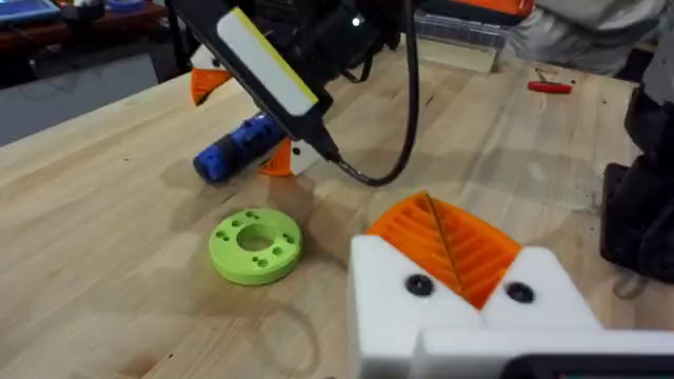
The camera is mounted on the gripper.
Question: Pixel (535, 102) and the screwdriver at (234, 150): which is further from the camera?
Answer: Pixel (535, 102) is further away.

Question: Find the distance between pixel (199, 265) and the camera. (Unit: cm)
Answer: Approximately 36.7 cm.

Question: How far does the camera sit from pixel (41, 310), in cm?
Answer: It's about 32.2 cm away.

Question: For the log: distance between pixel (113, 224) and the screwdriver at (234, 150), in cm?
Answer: That's roughly 15.5 cm.

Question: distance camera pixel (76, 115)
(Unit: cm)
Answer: It's 139.3 cm away.

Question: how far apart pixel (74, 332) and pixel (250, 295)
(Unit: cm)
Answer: 14.0 cm or so.

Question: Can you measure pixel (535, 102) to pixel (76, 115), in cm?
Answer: Around 148.2 cm, point to point.

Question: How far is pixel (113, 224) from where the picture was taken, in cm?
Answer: I'd estimate 40.4 cm.

